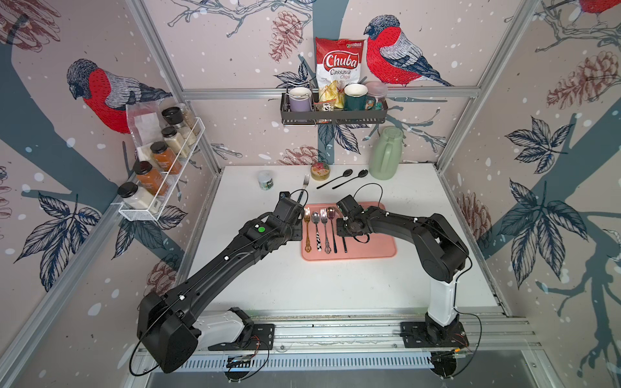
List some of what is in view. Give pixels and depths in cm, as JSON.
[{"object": "green plastic jug", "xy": [385, 159], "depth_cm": 102.2}, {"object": "black spoon near tin", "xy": [348, 172], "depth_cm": 120.3}, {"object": "yellow round tin", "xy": [320, 171], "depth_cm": 117.0}]
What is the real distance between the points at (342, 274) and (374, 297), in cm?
13.6
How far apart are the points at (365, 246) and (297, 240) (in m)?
0.348
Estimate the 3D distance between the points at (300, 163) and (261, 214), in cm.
70.8
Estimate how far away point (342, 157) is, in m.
1.248
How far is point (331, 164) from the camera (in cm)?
125.3
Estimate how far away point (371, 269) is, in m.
0.893
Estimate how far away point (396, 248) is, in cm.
94.6
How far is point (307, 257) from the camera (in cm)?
91.9
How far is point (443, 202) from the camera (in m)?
1.096
